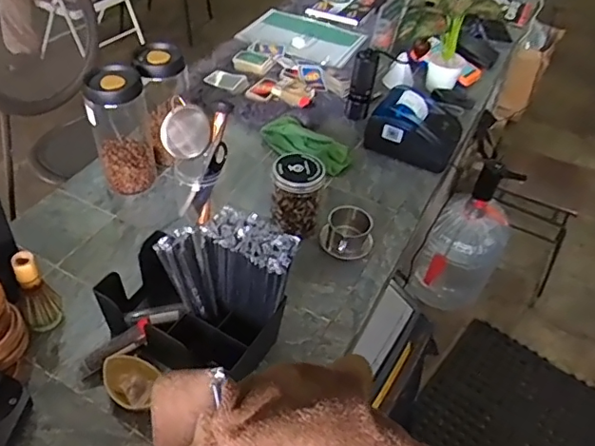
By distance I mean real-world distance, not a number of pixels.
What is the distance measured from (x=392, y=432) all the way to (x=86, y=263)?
0.695 metres

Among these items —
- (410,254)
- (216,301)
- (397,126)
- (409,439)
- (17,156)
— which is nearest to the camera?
(409,439)

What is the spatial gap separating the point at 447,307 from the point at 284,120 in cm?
130.7

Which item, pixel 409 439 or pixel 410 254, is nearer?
pixel 409 439

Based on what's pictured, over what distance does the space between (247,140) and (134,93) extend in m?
0.372

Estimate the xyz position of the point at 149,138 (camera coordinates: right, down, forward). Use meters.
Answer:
(-0.301, -0.172, 1.045)

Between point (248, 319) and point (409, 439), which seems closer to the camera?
point (409, 439)

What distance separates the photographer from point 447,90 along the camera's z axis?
4.717 feet

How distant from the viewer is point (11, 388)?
0.670m

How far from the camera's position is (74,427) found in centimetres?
68.2

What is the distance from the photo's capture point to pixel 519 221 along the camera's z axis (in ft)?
7.830

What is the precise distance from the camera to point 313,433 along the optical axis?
0.997 feet

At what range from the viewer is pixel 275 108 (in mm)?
1241

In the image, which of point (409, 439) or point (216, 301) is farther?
point (216, 301)

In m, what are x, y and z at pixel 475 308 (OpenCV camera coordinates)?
(0.701, 0.341, 2.176)

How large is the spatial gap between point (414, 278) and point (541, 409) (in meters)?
0.617

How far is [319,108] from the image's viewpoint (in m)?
1.281

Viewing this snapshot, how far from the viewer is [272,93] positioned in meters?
1.268

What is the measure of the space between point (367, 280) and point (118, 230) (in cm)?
45.6

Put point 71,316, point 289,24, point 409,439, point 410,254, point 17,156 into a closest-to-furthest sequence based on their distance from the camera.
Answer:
point 409,439 → point 71,316 → point 289,24 → point 410,254 → point 17,156

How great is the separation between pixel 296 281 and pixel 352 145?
0.451 metres

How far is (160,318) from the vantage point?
77.9cm

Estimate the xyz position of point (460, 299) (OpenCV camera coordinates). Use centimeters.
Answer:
(63.4, 30.0, 214.8)
